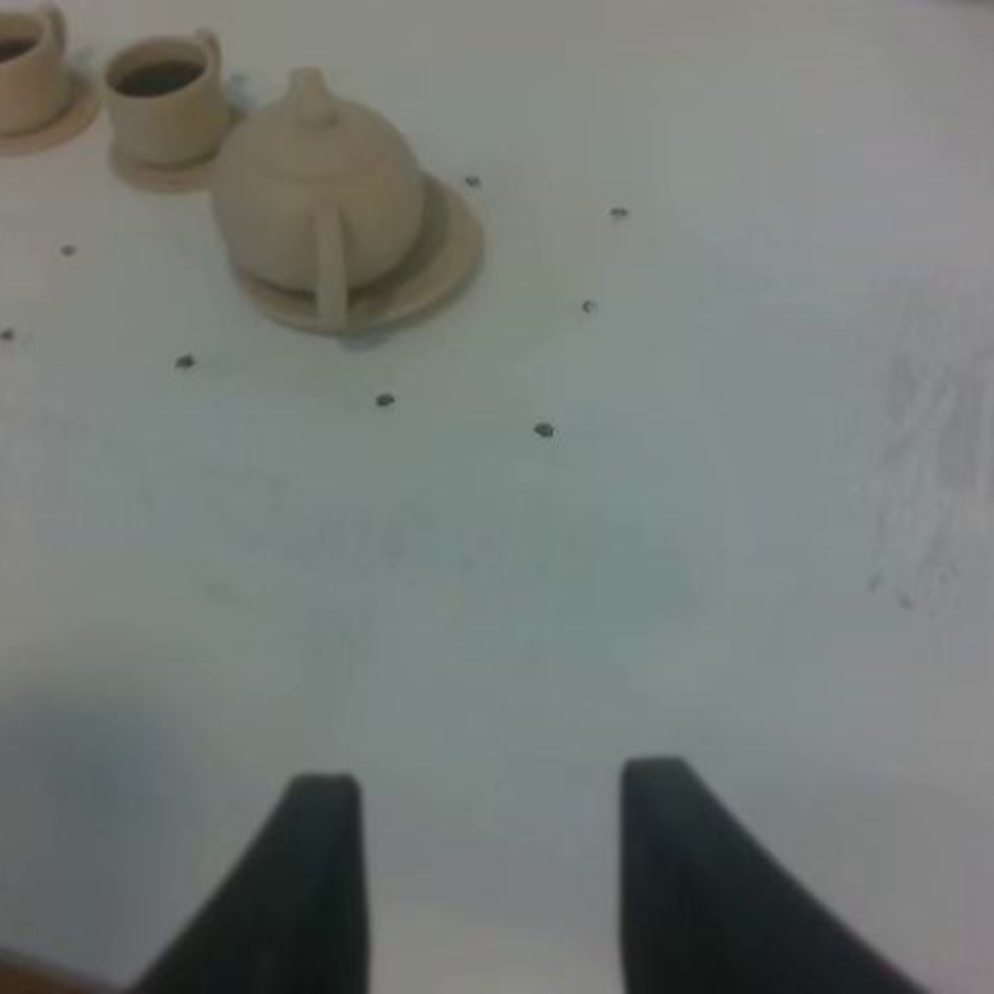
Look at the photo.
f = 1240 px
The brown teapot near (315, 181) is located 400 millimeters from the end effector's fingertips.
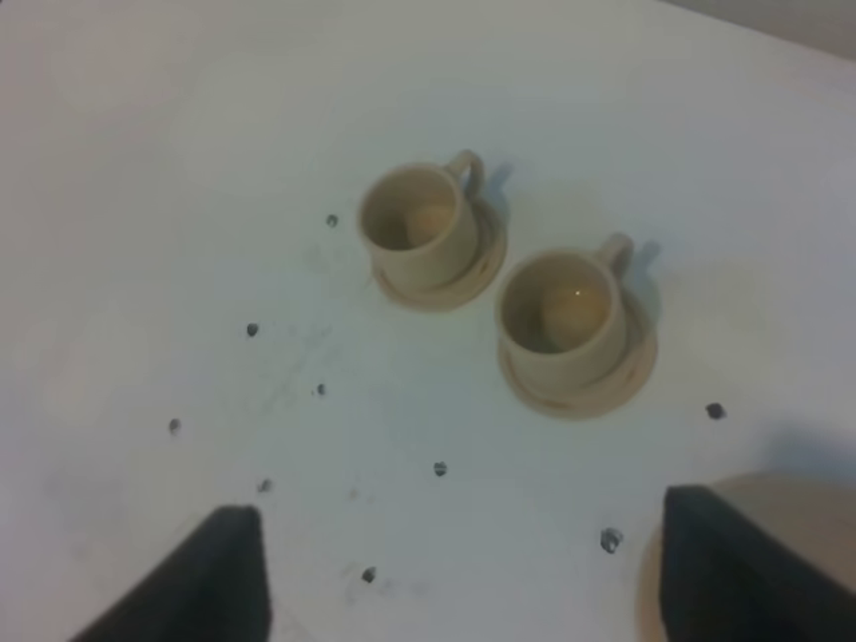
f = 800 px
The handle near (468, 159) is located 314 millimeters from the end effector's fingertips.
